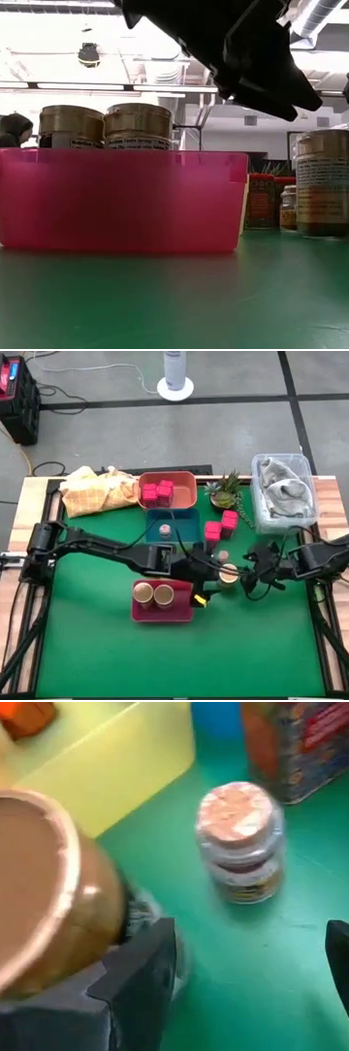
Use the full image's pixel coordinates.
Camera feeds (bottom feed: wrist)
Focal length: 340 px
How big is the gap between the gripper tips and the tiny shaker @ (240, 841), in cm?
That's about 3.8 centimetres.

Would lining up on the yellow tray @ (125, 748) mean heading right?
Nope.

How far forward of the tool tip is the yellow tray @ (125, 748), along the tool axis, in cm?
Around 9.1 centimetres to go.

